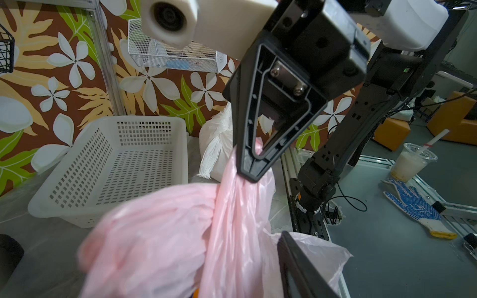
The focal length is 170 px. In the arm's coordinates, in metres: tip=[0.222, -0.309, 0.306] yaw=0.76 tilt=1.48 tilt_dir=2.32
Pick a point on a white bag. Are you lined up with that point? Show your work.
White bag: at (216, 130)
Spot straight below the gripper: (237, 241)
Gap right in the picture ≈ -0.046 m
Gap up in the picture ≈ 0.382 m
Picture right, in the arm's axes = (cos(yaw), sin(yaw)) = (cos(0.76), sin(0.76)) = (0.725, 0.689)
Picture up, in the arm's axes = (-sin(yaw), cos(yaw)) = (-0.689, 0.725)
Move = gap right · picture right + gap up · picture up = -0.046 · (0.725, 0.689) + 0.382 · (-0.689, 0.725) = (-0.297, 0.245) m
Goal = tip + move = (0.222, -0.309) + (-0.297, 0.245) = (-0.075, -0.064) m
Length of the move = √((-0.297)² + 0.245²) = 0.385 m
Lined up (within 0.02 m)? 0.385 ≥ 0.02, so no
